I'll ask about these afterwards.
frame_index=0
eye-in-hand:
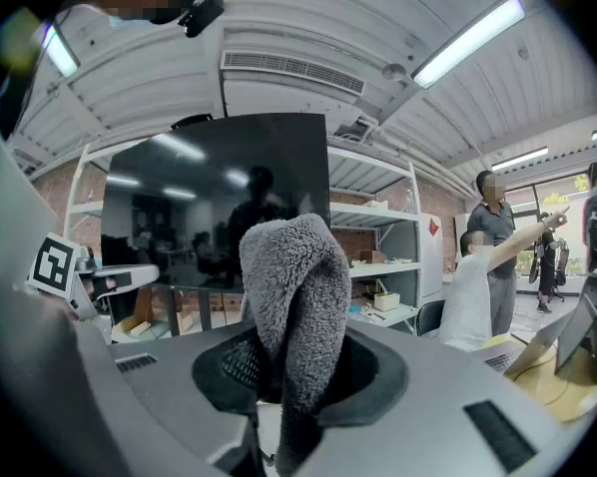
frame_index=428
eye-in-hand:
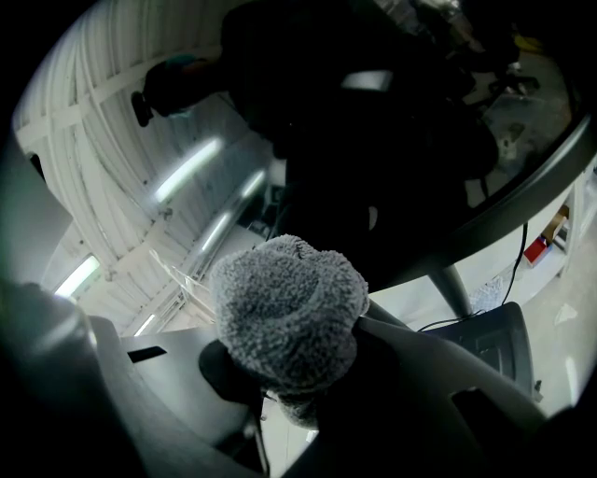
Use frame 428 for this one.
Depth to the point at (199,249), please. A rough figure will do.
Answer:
Approximately 3.53m
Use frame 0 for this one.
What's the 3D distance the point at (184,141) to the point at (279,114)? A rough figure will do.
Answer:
Approximately 0.46m
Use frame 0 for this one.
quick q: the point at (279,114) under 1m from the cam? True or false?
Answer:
True
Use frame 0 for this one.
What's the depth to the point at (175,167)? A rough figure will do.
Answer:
Approximately 0.54m
